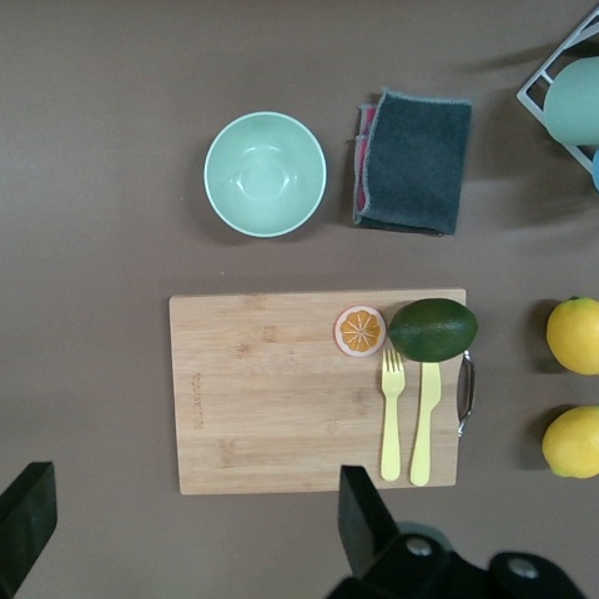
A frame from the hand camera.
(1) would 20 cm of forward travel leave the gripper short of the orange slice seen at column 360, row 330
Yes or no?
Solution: yes
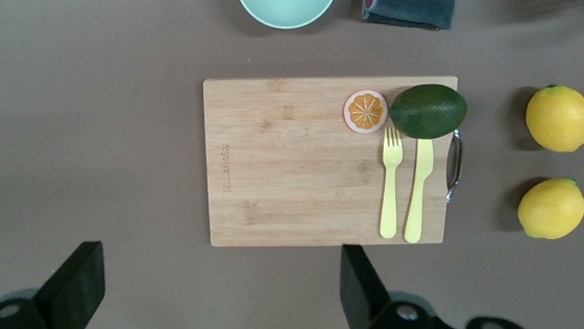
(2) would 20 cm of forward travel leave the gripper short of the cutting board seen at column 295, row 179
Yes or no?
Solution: yes
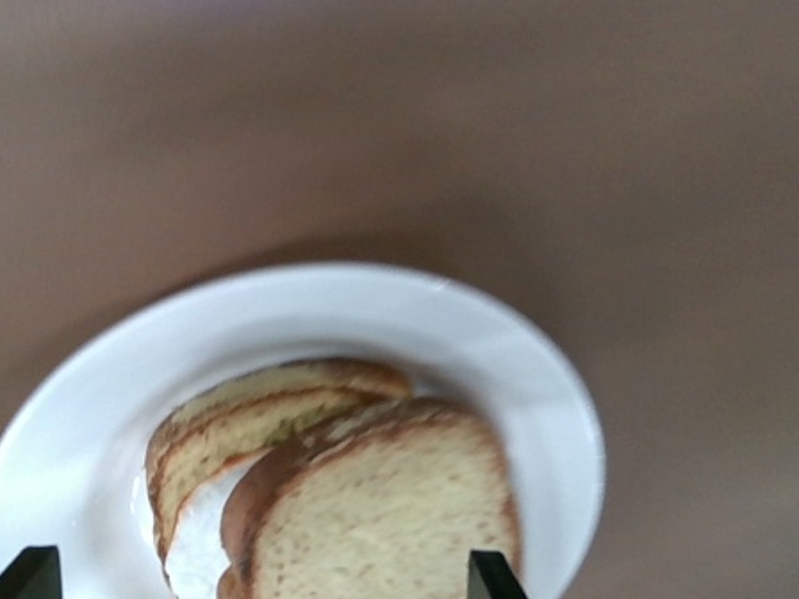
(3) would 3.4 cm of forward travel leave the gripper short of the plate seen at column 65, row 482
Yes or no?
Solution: yes
